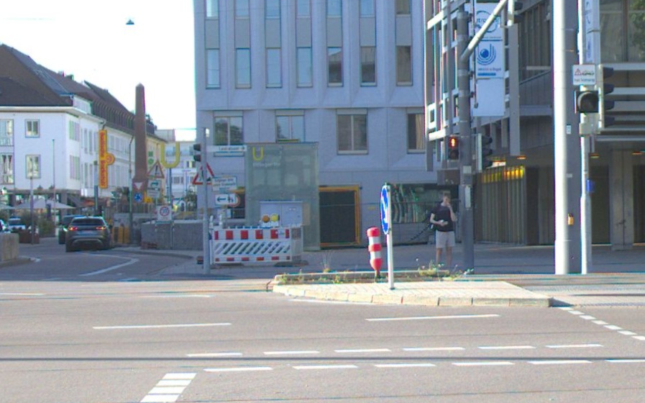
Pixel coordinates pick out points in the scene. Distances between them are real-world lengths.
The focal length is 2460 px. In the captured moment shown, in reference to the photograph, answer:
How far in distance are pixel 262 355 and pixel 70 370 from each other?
2.33 m

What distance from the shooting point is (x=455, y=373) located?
20148 mm

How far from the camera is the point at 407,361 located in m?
21.2

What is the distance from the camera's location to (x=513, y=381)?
1926cm

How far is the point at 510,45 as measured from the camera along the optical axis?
219 feet

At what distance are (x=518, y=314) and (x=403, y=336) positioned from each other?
9.34ft

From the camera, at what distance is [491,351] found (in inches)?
887

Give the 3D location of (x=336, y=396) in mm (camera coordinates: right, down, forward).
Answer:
(100, 1447, 18489)

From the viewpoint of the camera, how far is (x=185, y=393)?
18.5m

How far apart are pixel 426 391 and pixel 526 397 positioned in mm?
778

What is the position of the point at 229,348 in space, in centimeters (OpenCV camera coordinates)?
(-87, 137, 2320)

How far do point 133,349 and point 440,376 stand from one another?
14.6 feet

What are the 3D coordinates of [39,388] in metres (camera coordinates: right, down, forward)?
(-2.18, 1.43, 19.15)

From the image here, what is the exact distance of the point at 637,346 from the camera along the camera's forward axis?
23.1 meters

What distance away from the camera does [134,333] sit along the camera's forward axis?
25153 mm

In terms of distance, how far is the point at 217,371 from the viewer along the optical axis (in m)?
20.4
